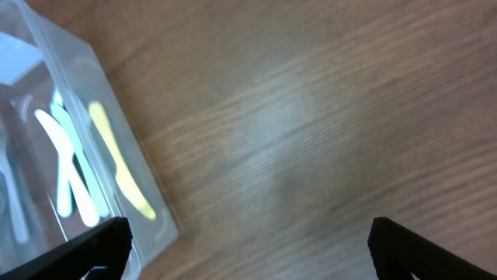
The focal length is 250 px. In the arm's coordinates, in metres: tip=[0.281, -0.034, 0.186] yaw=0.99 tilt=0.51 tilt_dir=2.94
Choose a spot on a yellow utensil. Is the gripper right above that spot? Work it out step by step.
Yellow utensil: pixel (125, 180)
Spot straight below the gripper: (282, 178)
Gap right in the image ≈ -0.195 m
Gap up in the image ≈ -0.007 m
Image right, in the arm's axes = (cos(yaw), sin(yaw)) = (cos(0.99), sin(0.99)) = (0.549, 0.836)
Image up, in the arm's axes = (-sin(yaw), cos(yaw)) = (-0.836, 0.549)
Move = gap right × image right + gap up × image up = -0.195 × (0.549, 0.836) + (-0.007) × (-0.836, 0.549) = (-0.101, -0.167) m
New position = tip + move = (0.281, -0.034) + (-0.101, -0.167) = (0.180, -0.201) m
Length of the move = √((-0.101)² + (-0.167)²) = 0.195 m
Lined up (within 0.02 m)? 0.195 ≥ 0.02, so no
